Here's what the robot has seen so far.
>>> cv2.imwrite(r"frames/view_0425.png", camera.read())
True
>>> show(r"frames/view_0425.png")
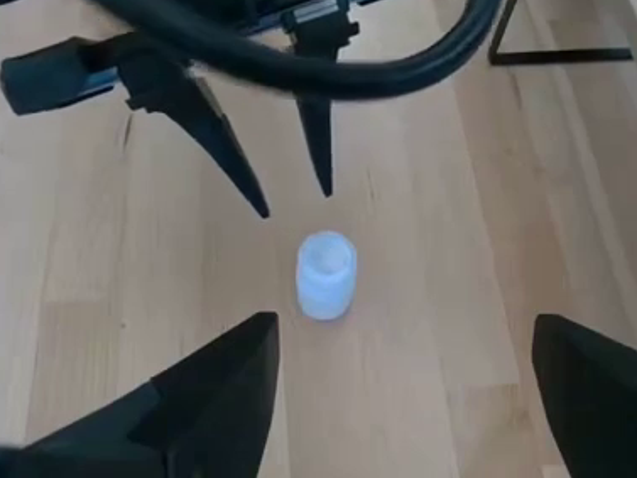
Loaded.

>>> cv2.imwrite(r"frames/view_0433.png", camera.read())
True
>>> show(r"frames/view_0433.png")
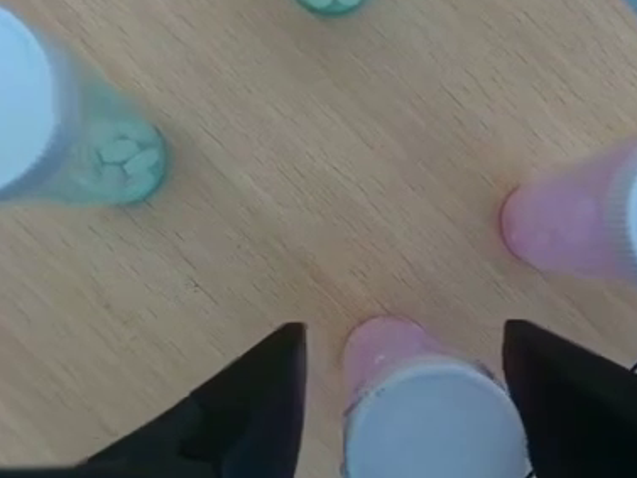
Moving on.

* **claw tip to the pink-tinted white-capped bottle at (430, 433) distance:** 4 cm
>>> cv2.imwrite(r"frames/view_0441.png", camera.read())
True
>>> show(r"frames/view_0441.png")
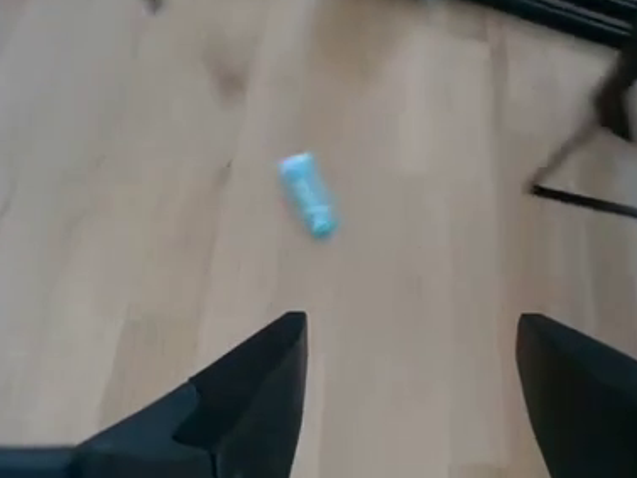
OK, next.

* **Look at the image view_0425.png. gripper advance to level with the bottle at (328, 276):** 17 cm
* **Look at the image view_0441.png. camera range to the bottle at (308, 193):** 44 cm
